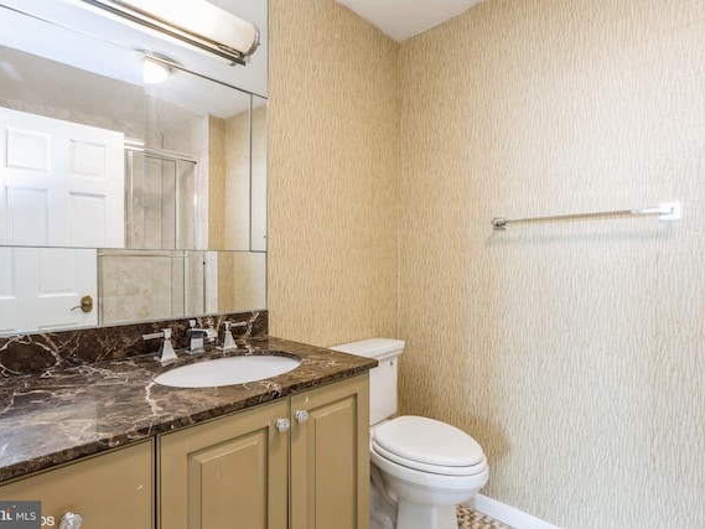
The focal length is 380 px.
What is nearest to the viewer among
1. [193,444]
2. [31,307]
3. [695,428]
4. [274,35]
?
[193,444]

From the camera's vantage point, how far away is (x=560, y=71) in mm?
1551

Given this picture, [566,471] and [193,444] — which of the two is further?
[566,471]

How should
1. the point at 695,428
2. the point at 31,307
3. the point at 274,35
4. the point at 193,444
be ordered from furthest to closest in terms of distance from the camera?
the point at 274,35 > the point at 695,428 > the point at 31,307 > the point at 193,444

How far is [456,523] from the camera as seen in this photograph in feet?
4.90

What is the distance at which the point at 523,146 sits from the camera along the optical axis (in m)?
1.65

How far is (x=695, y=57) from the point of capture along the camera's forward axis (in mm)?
1269

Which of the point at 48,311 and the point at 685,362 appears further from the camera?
the point at 685,362

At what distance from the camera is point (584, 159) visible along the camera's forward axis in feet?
4.91

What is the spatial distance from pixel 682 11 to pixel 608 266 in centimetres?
89

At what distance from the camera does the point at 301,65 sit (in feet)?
5.34

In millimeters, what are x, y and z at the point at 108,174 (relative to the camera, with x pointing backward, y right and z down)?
(-1162, -746, -277)

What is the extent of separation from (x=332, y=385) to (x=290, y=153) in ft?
3.25

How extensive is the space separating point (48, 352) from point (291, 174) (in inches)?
39.9

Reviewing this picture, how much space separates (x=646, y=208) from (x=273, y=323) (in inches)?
57.1

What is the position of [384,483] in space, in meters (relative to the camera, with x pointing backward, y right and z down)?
(-1.52, 0.13, 0.88)

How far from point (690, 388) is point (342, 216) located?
1442 millimetres

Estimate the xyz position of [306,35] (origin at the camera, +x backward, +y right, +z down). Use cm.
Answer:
(-164, -20, -99)

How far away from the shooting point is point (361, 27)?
188 cm

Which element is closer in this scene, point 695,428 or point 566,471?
point 695,428

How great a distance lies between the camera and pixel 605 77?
1.44 metres

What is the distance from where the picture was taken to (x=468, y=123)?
1.82 meters

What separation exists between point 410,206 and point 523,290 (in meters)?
0.73
